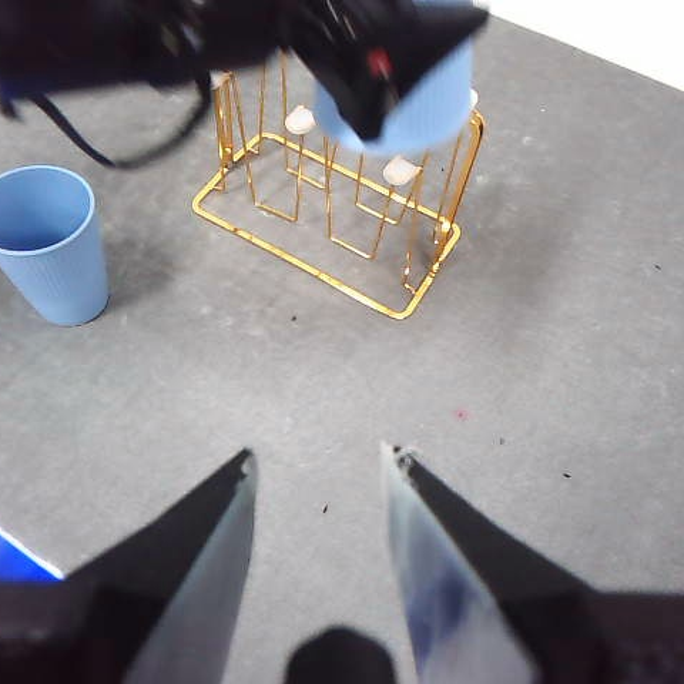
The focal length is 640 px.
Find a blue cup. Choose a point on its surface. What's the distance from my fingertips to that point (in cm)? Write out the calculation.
Where the fingertips would meet: pixel (331, 463), depth ≈ 13.4 cm
Blue cup: pixel (33, 220), depth ≈ 49.2 cm
Ahead = object depth - fingertip depth = 49.2 - 13.4 = 35.8 cm
Right of the fingertips ≈ -22.7 cm
Down from the fingertips ≈ -11.7 cm
Total distance = sqrt(ahead^2 + right^2 + down^2) = sqrt(35.8^2 + (-22.7)^2 + (-11.7)^2) = 44.0 cm
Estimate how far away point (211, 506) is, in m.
0.101
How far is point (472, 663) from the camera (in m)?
0.085
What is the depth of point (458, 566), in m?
0.089
